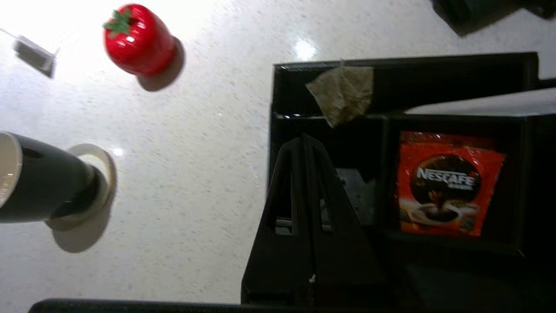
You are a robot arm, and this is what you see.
the point at (175, 170) → the black compartment box @ (390, 65) length: 24.3 centimeters.
the brownish tea bag @ (343, 93) distance to camera: 18.4 centimeters.
depth of the black compartment box @ (390, 65): 18.3 centimeters.
greater camera distance (the Nescafe sachet @ (447, 182), the point at (175, 170)): The point at (175, 170).
